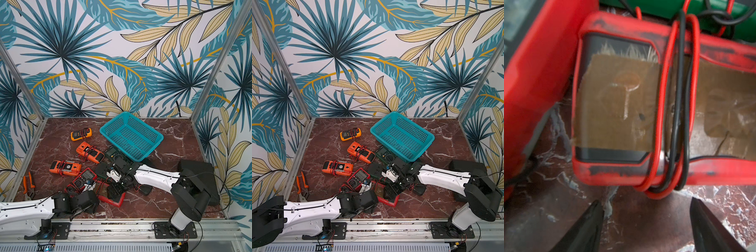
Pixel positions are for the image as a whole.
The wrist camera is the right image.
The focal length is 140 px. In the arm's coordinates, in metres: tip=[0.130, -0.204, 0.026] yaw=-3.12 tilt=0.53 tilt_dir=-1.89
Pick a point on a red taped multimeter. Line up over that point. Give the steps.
Red taped multimeter: at (619, 109)
Spot straight below the gripper: (642, 192)
Offset right in the image ≈ -0.019 m
Offset up in the image ≈ 0.057 m
Image right, in the arm's axes = (cos(yaw), sin(yaw)) = (cos(-3.12), sin(-3.12)) = (-1.000, -0.022)
Image up, in the arm's axes = (-sin(yaw), cos(yaw)) = (0.022, -1.000)
Move = offset right * image right + offset up * image up = -0.019 * (-1.000, -0.022) + 0.057 * (0.022, -1.000) = (0.020, -0.057) m
Goal = tip + move = (0.130, -0.204) + (0.020, -0.057) = (0.150, -0.261) m
Distance to move = sqrt(0.020^2 + (-0.057)^2) = 0.060 m
Lined up to begin with (within 0.02 m)? 0.060 >= 0.02, so no
